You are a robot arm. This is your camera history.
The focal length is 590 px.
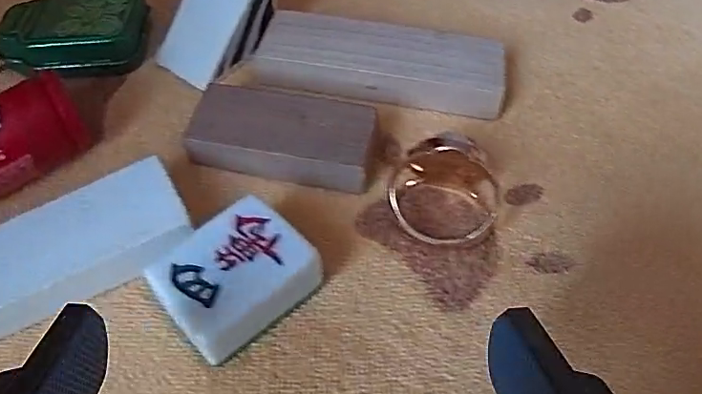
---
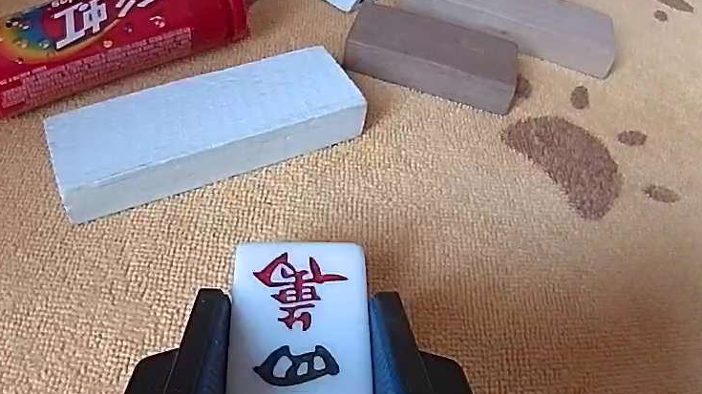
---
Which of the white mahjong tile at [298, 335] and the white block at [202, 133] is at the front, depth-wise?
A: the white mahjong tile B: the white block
A: the white mahjong tile
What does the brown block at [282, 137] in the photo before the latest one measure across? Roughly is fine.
3 centimeters
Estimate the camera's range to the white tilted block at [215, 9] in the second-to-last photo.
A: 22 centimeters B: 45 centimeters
A: 22 centimeters
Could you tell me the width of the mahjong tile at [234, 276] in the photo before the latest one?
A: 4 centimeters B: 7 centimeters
A: 4 centimeters
